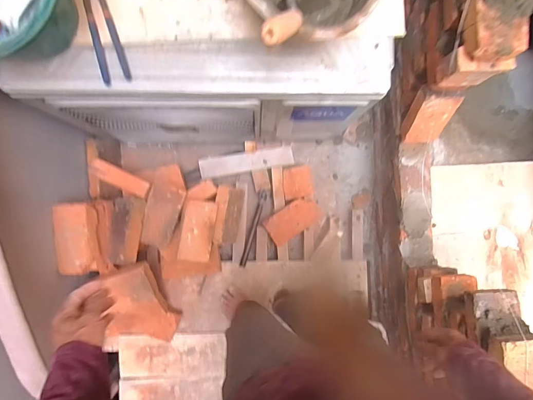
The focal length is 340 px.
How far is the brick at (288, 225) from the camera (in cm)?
123.0
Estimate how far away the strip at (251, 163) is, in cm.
125.0
